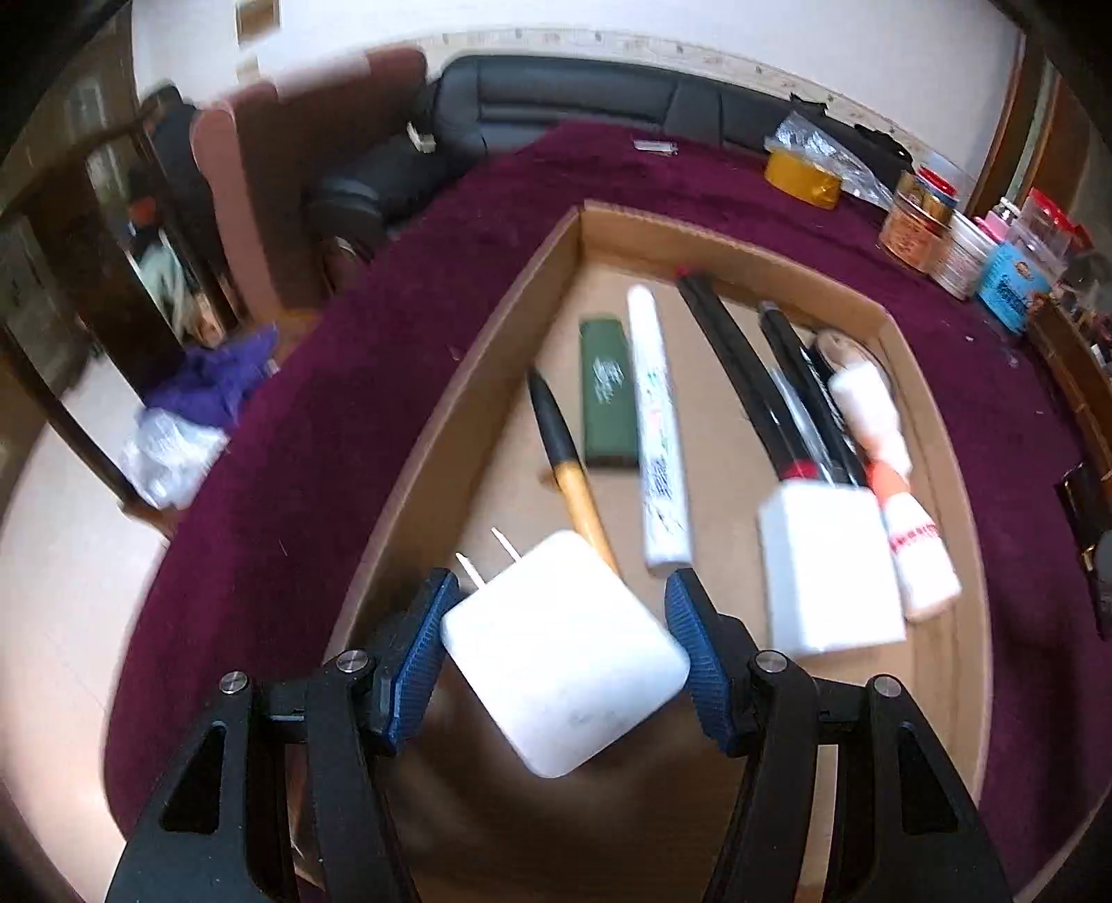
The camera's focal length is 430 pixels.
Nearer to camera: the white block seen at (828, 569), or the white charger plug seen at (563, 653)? the white charger plug
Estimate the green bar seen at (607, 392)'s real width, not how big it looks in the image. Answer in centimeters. ~2 cm
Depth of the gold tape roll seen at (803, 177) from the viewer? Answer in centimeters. ~38 cm
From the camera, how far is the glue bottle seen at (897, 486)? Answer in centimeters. ~14 cm
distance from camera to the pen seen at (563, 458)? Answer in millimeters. ~144 mm
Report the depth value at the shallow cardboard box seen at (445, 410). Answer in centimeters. ~12 cm
